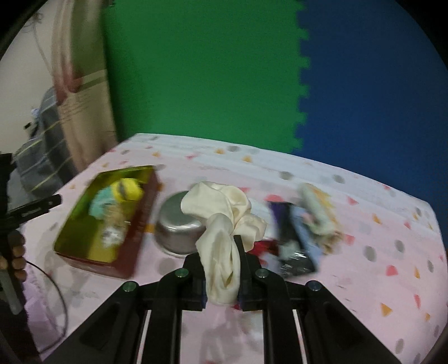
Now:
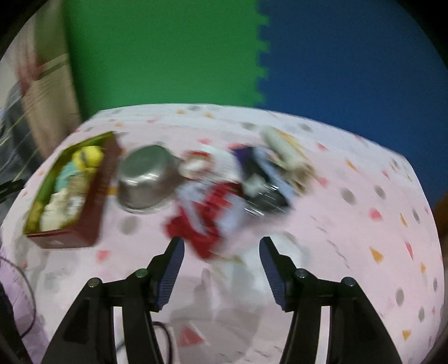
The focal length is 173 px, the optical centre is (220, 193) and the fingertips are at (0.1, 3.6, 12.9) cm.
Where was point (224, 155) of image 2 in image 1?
[261, 209]
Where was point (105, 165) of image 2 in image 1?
[144, 202]
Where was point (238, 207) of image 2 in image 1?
[271, 265]
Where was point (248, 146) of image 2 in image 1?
[284, 201]
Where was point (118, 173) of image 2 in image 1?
[156, 210]
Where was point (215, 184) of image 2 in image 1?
[252, 242]
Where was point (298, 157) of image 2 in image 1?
[330, 223]
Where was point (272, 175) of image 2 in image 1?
[305, 239]
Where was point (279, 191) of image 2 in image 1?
[309, 257]
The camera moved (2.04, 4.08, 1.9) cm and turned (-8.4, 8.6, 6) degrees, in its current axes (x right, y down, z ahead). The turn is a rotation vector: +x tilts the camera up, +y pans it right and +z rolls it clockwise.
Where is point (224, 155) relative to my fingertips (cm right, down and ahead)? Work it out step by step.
Match in image 1: (261, 209)
Lens distortion: small
Without the rotation = (261, 209) rotated by (8.4, -8.6, -6) degrees = (234, 181)
Parallax in y = 181 - 155 = 26 px
Pixels from centre = 181 - 193 = -12 px
Depth = (focal length * move down - pixels from centre * move ahead) / parallax = (173 * 4.08 - (-12) * 1.9) / 26 = (705.84 - (-22.8)) / 26 = 728.64 / 26 = 28.0 cm
Right of the camera ≈ 0.5 cm
Down from the camera ≈ -6.3 cm
Offset = (right, down, depth) - fingertips = (0.5, -6.3, 28.0) - (0.1, 3.6, 12.9) = (0.4, -9.9, 15.1) cm
Would closing now pinch that exact spot? no
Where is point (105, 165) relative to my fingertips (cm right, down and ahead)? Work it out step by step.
Match in image 1: (144, 202)
Lens distortion: too large to triangulate
Depth ≈ 25.0 cm
Right of the camera ≈ -20.2 cm
Down from the camera ≈ -4.8 cm
Offset = (right, down, depth) - fingertips = (-20.2, -4.8, 25.0) - (0.1, 3.6, 12.9) = (-20.3, -8.4, 12.1) cm
Would closing now pinch that exact spot? no
